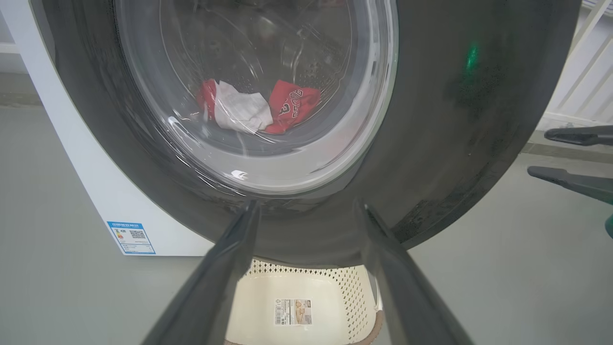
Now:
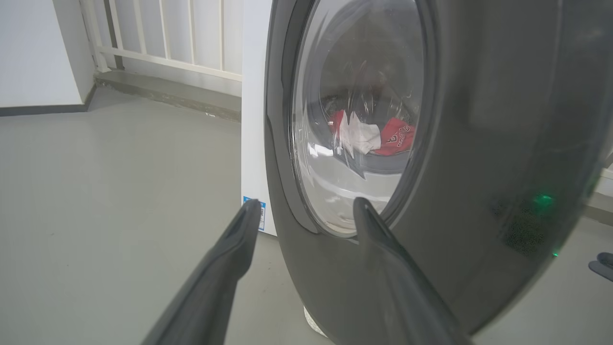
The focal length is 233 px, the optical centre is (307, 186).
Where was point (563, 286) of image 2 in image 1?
[473, 218]
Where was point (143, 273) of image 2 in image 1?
out of view
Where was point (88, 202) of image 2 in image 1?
out of view
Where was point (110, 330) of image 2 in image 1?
out of view
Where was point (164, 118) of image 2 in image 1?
[0, 127]
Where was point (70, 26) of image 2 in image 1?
out of view
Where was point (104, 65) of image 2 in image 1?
out of view
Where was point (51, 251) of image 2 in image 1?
out of view
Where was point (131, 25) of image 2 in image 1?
out of view
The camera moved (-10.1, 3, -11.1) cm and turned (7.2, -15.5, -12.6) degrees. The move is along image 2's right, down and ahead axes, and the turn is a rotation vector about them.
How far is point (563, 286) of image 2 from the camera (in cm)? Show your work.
Match in image 1: (473, 218)
Lens distortion: too large to triangulate
Depth ≈ 75.9 cm
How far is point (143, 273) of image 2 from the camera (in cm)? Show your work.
Match in image 1: out of view, so can't triangulate
Depth ≈ 56.8 cm
